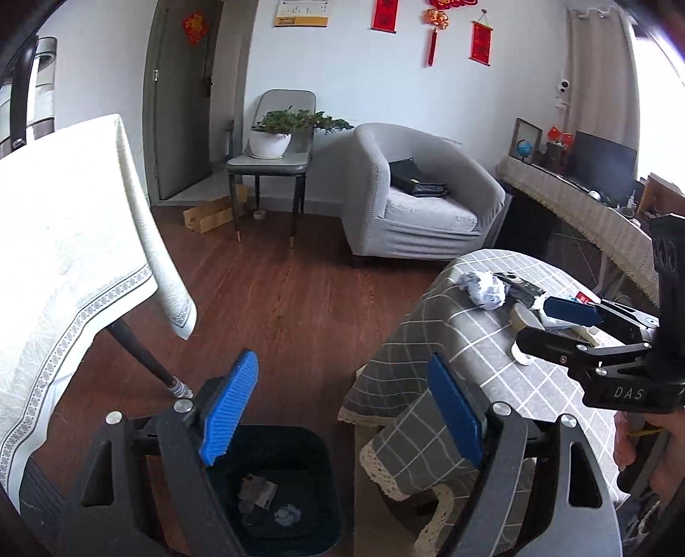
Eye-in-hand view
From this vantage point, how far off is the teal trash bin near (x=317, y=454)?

1.3 ft.

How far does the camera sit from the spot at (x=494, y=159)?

4.6 ft.

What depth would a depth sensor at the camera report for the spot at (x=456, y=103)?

4.0 ft.

